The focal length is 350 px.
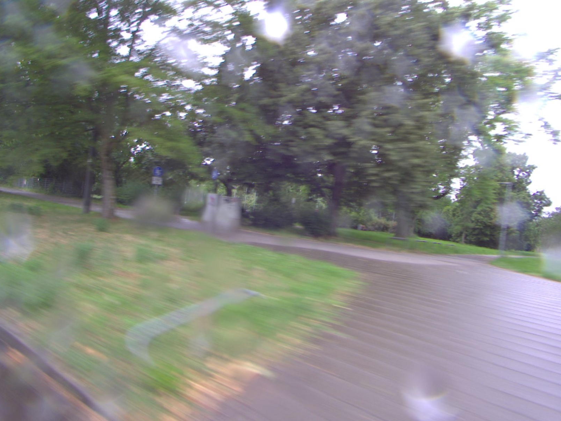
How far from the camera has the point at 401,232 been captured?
27841 millimetres

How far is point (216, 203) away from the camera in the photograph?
685 inches

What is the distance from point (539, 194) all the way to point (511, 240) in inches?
311

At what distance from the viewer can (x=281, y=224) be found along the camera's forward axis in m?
16.6

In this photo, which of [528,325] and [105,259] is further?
[105,259]

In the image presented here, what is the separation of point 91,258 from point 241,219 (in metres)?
13.3

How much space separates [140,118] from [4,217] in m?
5.18

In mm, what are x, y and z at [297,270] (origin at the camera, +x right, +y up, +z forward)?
(360, -1199, 7194)

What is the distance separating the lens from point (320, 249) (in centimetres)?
1152

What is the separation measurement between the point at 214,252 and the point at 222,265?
1751 millimetres

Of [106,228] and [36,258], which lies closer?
[36,258]

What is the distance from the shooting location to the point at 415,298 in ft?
19.7

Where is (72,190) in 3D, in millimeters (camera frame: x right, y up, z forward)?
(-19332, 1779, 31254)

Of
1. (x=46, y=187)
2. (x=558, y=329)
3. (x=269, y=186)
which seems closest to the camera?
(x=558, y=329)

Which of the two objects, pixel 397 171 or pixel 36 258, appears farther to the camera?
pixel 397 171

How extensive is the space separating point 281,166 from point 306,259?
21.9ft

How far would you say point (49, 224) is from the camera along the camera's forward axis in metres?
9.67

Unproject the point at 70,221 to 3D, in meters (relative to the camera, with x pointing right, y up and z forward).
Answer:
(-6.43, -0.33, 10.28)

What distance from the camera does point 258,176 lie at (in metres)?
14.4

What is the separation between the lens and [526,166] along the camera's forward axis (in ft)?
177

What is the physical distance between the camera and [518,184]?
54127 mm

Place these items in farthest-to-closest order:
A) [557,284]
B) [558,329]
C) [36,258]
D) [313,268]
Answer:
1. [557,284]
2. [313,268]
3. [36,258]
4. [558,329]

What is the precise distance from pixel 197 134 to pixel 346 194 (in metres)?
10.5
